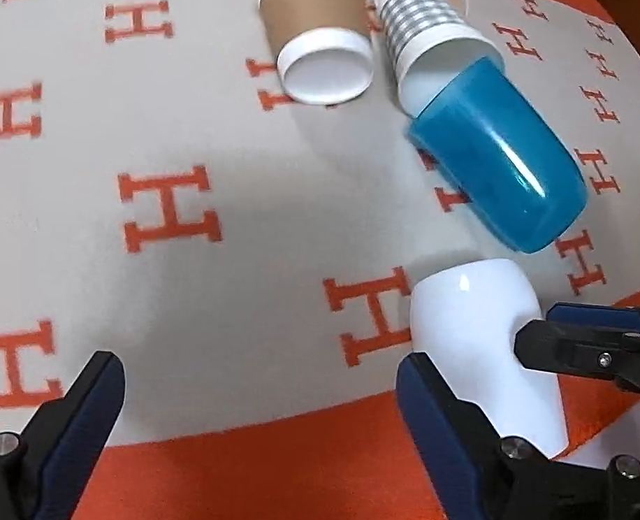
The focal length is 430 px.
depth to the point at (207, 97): 22.9 centimeters
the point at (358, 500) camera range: 17.6 centimeters
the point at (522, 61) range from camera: 34.4 centimeters
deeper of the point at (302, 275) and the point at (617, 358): The point at (302, 275)
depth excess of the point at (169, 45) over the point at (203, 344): 5.6 centimeters
